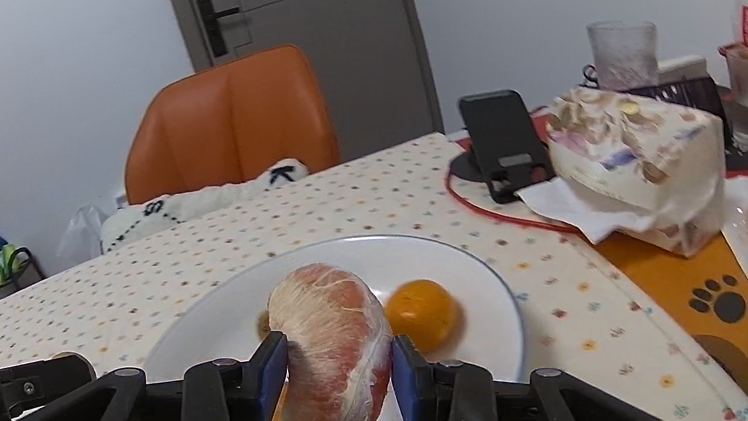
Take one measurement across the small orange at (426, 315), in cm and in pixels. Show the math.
Real span: about 3.7 cm
Endpoints: (393, 293), (451, 332)
Span in pixels = sqrt((451 - 393)^2 + (332 - 293)^2) = 70 px
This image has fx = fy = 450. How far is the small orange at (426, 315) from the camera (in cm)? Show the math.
Depth = focal length * real span / span in pixels = 450 * 3.7 / 70 = 23.8 cm
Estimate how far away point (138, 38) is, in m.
1.462
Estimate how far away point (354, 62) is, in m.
1.671
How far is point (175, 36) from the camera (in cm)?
149.4
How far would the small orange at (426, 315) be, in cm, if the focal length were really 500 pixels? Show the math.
Depth = focal length * real span / span in pixels = 500 * 3.7 / 70 = 26.4 cm
